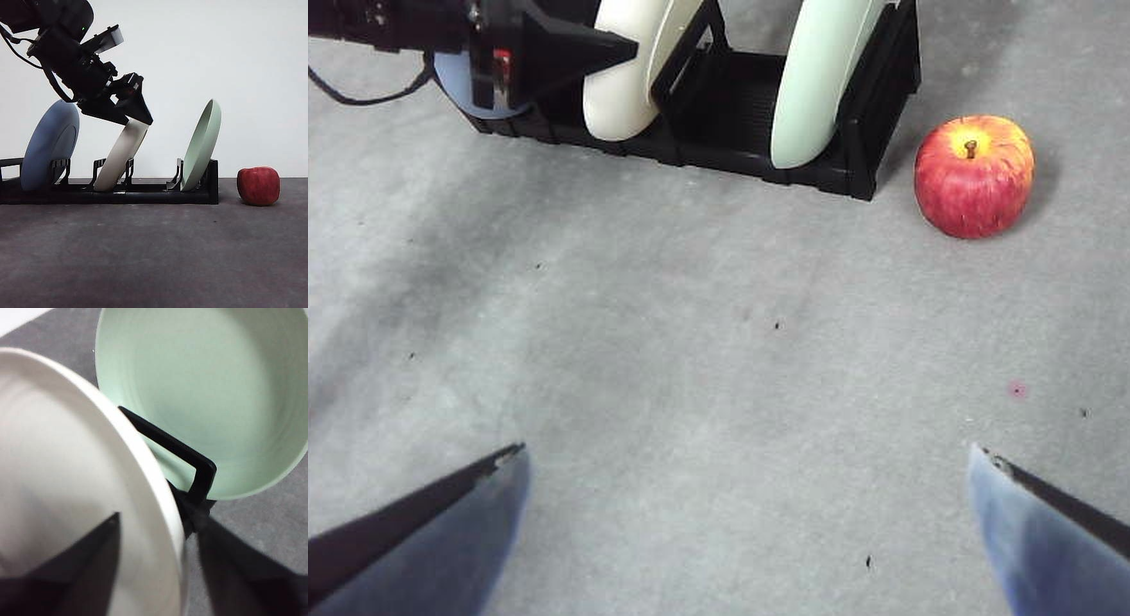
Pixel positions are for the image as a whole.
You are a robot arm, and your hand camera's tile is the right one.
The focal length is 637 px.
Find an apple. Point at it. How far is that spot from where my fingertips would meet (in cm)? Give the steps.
Where the fingertips would meet: pixel (764, 461), depth: about 13.4 cm
Apple: pixel (975, 176), depth: about 37.7 cm
Ahead = object depth - fingertip depth = 37.7 - 13.4 = 24.3 cm
Right of the fingertips: about 12.5 cm
Down from the fingertips: about -12.1 cm
Total distance = sqrt(ahead^2 + right^2 + down^2) = sqrt(24.3^2 + 12.5^2 + (-12.1)^2) = 29.9 cm
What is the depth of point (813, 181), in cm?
47.7
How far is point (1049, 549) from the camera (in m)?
0.10
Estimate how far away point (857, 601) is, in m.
0.35
